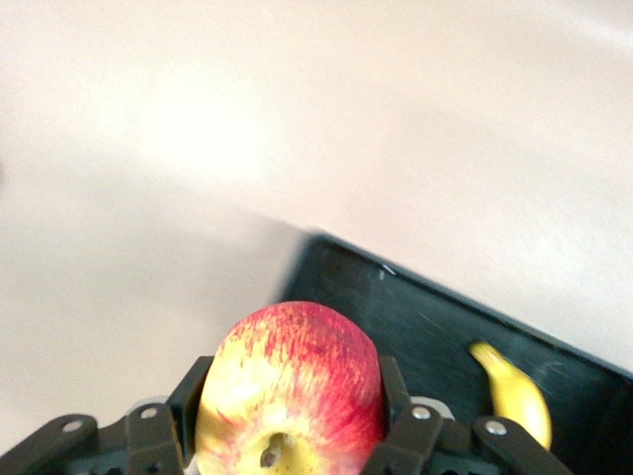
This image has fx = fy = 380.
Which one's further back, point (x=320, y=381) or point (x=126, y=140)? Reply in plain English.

From the camera's viewpoint, the farther of point (x=320, y=381) and point (x=126, y=140) is point (x=126, y=140).

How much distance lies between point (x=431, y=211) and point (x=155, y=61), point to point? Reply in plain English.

Point (x=431, y=211) and point (x=155, y=61) sit about 11.5 inches from each other.

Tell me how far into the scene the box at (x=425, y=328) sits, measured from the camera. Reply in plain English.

The box at (x=425, y=328) lies at roughly 13.6 inches from the camera.

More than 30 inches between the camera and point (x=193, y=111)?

No

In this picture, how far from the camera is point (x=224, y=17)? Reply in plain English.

The range from the camera to point (x=224, y=17) is 13.8 inches.

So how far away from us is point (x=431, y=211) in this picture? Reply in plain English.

Seen from the camera, point (x=431, y=211) lies at a depth of 13.5 inches.

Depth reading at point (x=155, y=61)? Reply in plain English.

Point (x=155, y=61) lies at roughly 14.1 inches from the camera.

